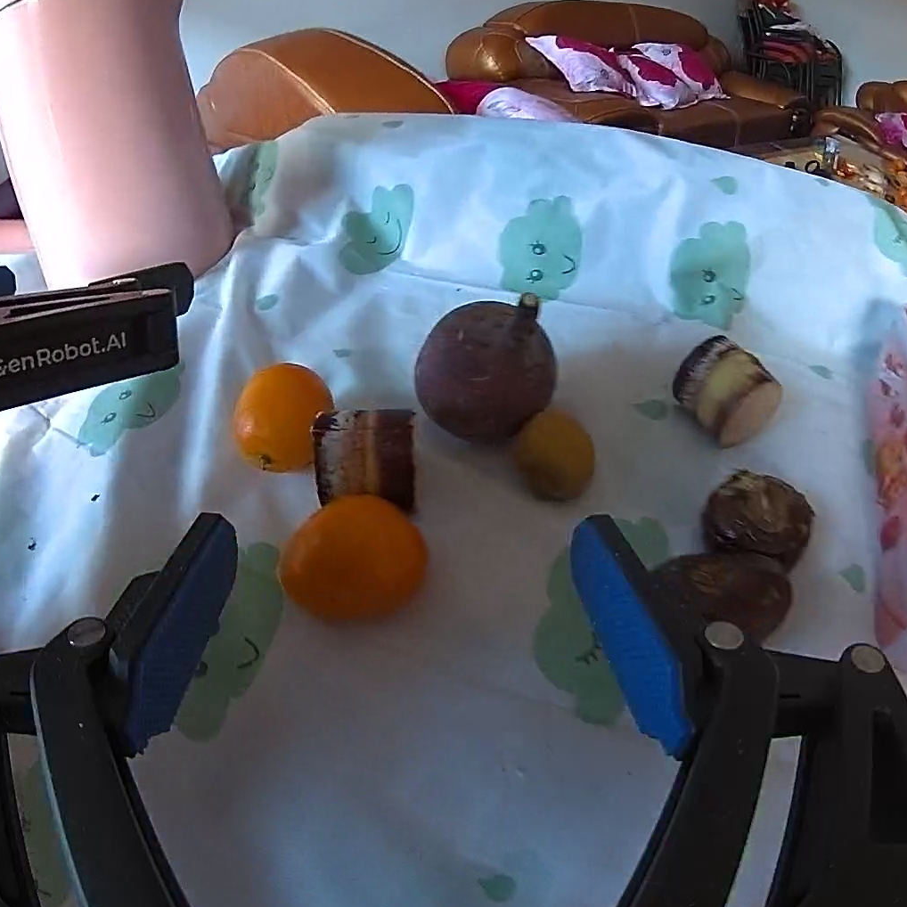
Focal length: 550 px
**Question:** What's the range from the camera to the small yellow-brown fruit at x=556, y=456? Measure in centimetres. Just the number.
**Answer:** 16.6

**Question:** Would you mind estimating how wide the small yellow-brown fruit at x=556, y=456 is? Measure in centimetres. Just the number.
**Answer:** 2.8

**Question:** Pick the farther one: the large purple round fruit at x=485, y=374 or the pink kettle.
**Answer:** pink kettle

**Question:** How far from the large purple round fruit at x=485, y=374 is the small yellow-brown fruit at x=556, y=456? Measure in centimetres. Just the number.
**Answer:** 3.4

